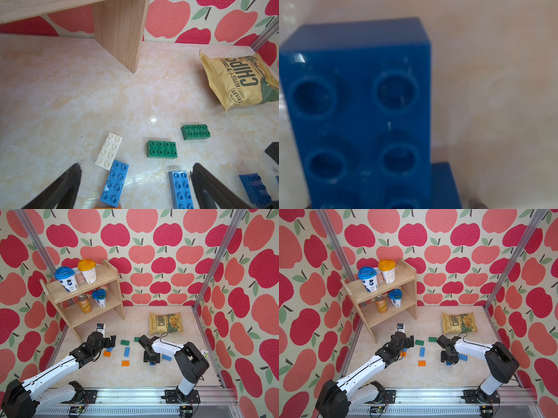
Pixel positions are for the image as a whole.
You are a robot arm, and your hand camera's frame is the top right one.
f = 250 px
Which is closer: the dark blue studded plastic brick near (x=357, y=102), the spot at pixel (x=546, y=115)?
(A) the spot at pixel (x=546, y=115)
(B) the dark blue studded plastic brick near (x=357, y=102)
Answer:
(B) the dark blue studded plastic brick near (x=357, y=102)
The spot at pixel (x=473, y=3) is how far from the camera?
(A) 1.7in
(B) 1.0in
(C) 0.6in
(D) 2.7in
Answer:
(D) 2.7in
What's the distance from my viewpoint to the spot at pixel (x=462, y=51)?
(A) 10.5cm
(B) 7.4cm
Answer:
(B) 7.4cm
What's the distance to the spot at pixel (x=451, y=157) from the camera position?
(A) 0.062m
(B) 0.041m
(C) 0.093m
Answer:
(C) 0.093m
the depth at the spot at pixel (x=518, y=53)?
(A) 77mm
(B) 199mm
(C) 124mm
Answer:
(A) 77mm
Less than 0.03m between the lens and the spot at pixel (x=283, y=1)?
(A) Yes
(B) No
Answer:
(B) No
